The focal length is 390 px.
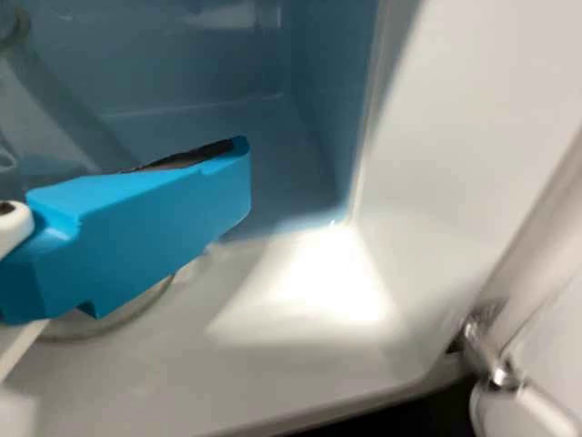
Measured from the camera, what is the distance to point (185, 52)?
25.1cm

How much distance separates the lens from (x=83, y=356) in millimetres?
157

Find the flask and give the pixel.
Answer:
[114, 314]

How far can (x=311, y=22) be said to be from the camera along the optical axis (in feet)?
0.697

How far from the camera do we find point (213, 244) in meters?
0.192

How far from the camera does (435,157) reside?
0.398 feet

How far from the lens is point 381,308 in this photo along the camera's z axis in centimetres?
16.8

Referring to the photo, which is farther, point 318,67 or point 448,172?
point 318,67

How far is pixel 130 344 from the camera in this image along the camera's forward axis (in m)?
0.160

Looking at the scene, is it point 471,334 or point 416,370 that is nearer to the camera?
point 471,334

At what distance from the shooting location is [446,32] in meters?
0.106

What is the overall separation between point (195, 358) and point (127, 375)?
26 millimetres

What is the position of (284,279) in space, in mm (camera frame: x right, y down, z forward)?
(-1, 27, 180)

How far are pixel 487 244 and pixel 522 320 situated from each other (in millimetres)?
28

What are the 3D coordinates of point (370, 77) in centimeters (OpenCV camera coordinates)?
(3.2, -5.5, 15.5)

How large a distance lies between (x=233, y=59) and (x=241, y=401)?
20.7 cm

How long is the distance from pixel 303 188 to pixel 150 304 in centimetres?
9.7

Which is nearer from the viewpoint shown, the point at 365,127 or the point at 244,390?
the point at 244,390
